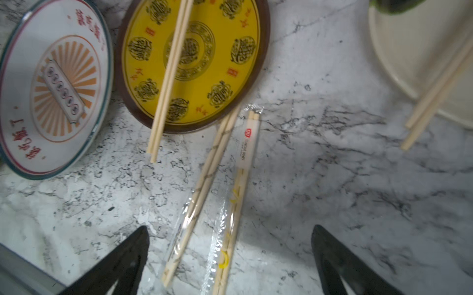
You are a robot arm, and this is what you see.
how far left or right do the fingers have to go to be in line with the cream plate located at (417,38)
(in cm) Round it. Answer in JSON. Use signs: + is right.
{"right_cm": 12}
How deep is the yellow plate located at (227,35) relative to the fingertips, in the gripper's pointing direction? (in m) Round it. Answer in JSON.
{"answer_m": 0.11}
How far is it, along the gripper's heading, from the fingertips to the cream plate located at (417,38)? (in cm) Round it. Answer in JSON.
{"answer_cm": 7}
